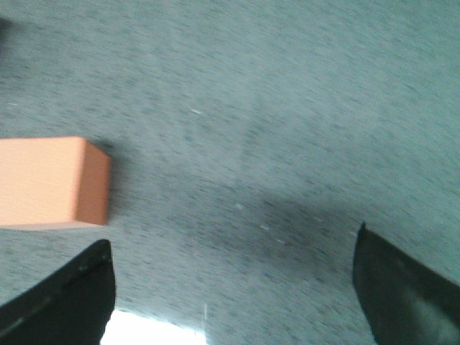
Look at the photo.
Relative to the end effector, the orange cube at 53,177 falls on the left.
Relative to the camera, the orange cube at 53,177 sits at a depth of 0.239m.
